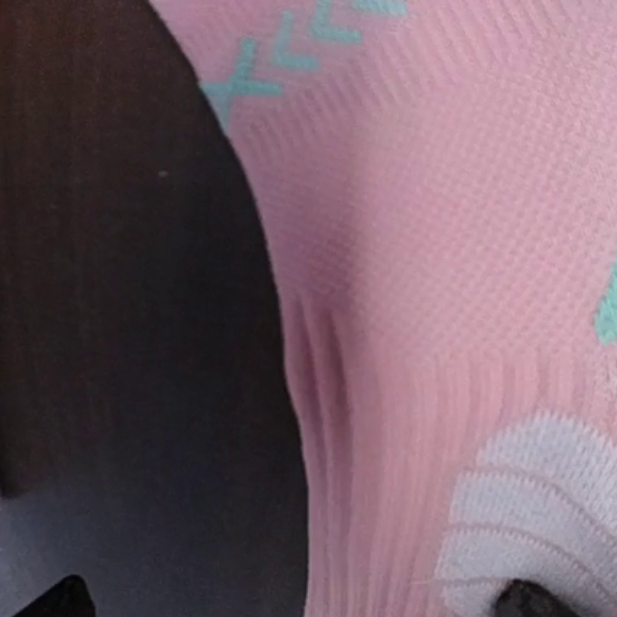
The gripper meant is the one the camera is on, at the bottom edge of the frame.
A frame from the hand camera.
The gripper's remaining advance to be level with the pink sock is 1.0 cm.
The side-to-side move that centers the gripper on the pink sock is 3.0 cm to the right.
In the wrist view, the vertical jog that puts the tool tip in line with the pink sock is 8.4 cm up.
